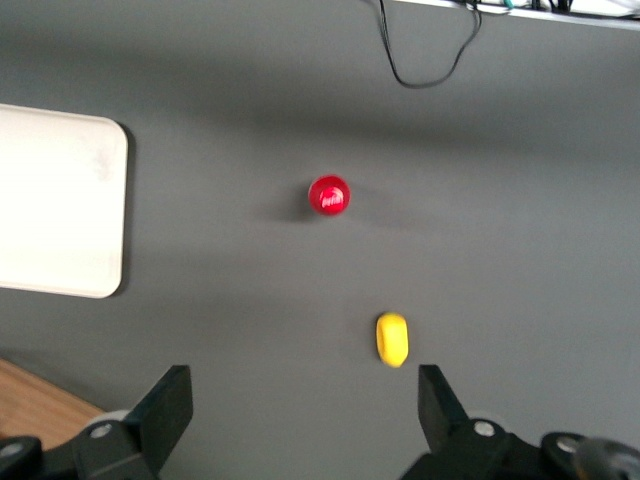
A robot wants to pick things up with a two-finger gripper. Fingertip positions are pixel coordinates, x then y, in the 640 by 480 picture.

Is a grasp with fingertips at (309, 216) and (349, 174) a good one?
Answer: Yes

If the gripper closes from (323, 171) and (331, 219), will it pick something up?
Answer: Yes

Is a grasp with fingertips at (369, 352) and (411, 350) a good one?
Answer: Yes

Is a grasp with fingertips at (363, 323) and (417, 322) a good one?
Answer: Yes

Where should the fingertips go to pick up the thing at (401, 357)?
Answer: [[370, 337], [409, 334]]

